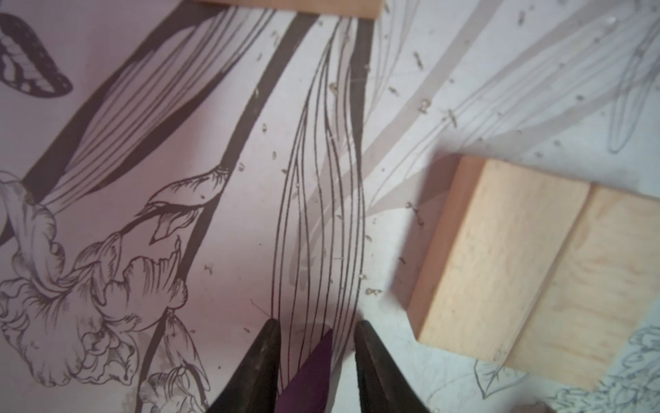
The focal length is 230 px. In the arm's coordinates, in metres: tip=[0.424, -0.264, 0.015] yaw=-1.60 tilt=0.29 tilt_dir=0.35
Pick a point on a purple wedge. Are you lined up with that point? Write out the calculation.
Purple wedge: pixel (311, 371)
Spot straight below the gripper: (320, 328)
Offset right in the picture ≈ -0.003 m
Offset up in the picture ≈ -0.013 m
Picture right, in the arm's axes = (cos(yaw), sin(yaw)) = (cos(-1.60), sin(-1.60)) = (-0.029, -1.000)
Picture up, in the arm's axes = (-sin(yaw), cos(yaw)) = (1.000, -0.029)
Move = offset right × picture right + offset up × picture up = -0.003 × (-0.029, -1.000) + (-0.013) × (1.000, -0.029) = (-0.013, 0.003) m
Goal = tip + move = (0.424, -0.264) + (-0.013, 0.003) = (0.411, -0.261) m
Distance to move = √((-0.013)² + 0.003²) = 0.013 m
Lined up (within 0.02 m)? 0.013 < 0.02, so yes
